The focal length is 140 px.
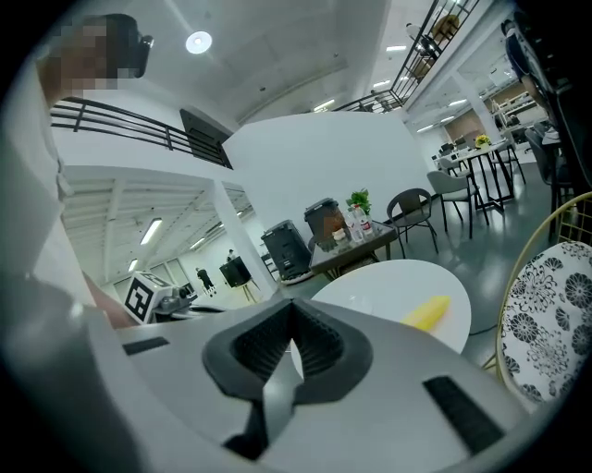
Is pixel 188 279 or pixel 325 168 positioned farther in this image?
pixel 188 279

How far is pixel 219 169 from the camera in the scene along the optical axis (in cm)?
263.0

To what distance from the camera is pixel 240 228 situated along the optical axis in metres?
2.46

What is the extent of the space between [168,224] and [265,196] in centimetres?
295.1

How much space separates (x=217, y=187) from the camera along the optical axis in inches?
93.58

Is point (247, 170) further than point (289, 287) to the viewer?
Yes

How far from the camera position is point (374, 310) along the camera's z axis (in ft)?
1.08

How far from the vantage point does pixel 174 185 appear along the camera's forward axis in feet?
6.73

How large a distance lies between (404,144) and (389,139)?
0.35m

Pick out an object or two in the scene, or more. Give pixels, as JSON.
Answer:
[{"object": "cob", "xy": [426, 312]}]

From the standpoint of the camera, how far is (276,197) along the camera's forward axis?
3012 millimetres

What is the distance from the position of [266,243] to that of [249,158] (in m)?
2.12

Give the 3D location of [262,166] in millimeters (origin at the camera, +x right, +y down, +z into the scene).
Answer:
(-746, -1521, 2970)

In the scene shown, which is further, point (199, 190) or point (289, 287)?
point (199, 190)

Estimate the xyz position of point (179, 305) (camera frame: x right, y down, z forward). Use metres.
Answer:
(-0.193, 0.121, 0.179)

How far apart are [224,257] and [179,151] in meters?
4.78

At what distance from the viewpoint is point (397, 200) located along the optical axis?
61.90 inches

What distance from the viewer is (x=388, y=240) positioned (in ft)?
2.59
